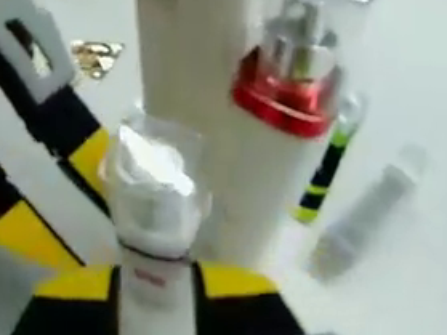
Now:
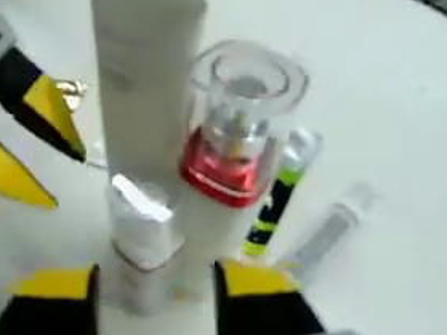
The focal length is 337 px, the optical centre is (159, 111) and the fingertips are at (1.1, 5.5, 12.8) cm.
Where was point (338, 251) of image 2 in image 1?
[394, 217]
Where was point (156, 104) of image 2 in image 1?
[204, 30]
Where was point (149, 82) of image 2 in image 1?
[197, 1]
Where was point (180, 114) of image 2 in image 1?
[232, 40]
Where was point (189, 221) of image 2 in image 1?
[242, 165]
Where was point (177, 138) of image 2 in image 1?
[229, 61]
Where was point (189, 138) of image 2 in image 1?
[244, 60]
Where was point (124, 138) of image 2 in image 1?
[166, 66]
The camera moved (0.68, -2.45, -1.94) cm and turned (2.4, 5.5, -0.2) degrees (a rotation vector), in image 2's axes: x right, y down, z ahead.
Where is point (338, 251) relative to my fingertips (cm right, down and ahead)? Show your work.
In image 1: (394, 217)
Lens distortion: too large to triangulate
Estimated depth ≈ 22.3 cm
Right of the camera ≈ 14.2 cm
Down from the camera ≈ 11.1 cm
From the fingertips = (right, down, depth) − fingertips = (14.2, 11.1, 22.3) − (1.1, 5.5, 12.8) = (13.1, 5.6, 9.5) cm
Is that point where the fingertips would close? no
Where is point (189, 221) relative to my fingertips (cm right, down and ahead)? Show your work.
In image 1: (242, 165)
Lens distortion: too large to triangulate
Estimated depth ≈ 14.2 cm
Right of the camera ≈ 1.3 cm
Down from the camera ≈ 4.8 cm
From the fingertips = (right, down, depth) − fingertips = (1.3, 4.8, 14.2) − (1.1, 5.5, 12.8) = (0.2, -0.7, 1.4) cm
Is that point where the fingertips would close? maybe
